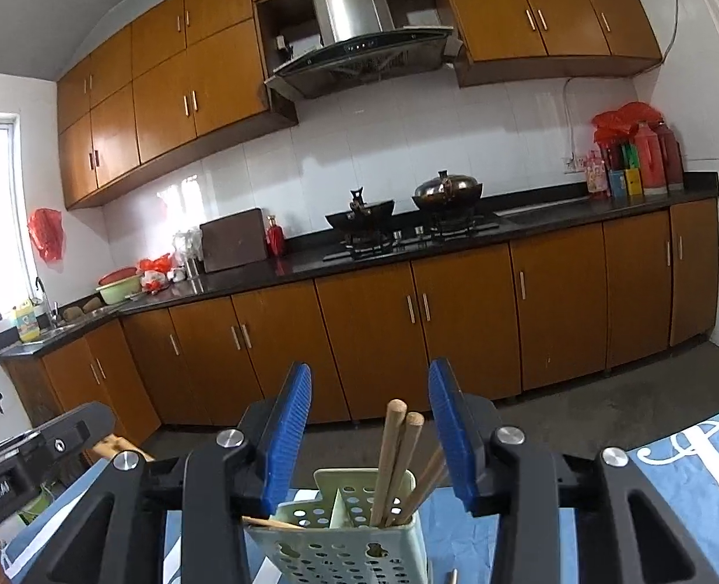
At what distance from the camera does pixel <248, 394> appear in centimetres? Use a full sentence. Relative to the camera, pixel <248, 394> sits at a depth of 160 cm.
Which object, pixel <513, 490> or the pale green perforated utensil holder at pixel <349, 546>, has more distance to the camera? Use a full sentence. Of pixel <513, 490> and the pale green perforated utensil holder at pixel <349, 546>, the more remote from the camera is the pale green perforated utensil holder at pixel <349, 546>.
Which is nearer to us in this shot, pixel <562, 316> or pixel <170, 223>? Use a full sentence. Of pixel <562, 316> and pixel <170, 223>, the lower depth value goes to pixel <562, 316>.
